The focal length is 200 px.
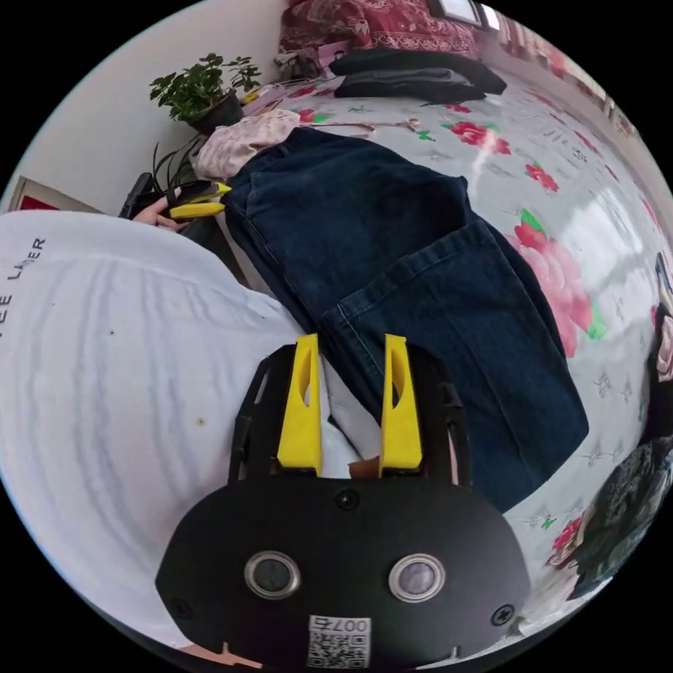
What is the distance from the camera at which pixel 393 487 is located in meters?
0.044

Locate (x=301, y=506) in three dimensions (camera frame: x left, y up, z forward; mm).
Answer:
(9, -44, 41)

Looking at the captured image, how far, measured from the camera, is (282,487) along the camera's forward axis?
4.6 cm

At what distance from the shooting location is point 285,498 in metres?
0.043

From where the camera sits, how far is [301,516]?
0.128 ft

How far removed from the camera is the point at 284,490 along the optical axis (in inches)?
1.76

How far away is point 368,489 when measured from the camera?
4.5 cm

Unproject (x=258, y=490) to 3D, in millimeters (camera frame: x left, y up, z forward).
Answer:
(22, -43, 44)

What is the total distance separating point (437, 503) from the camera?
0.039 metres

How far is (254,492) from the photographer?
0.144 feet

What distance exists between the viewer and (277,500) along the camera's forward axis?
0.042 m

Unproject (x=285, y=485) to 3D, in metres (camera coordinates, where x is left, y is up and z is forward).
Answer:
(0.014, -0.041, 0.046)
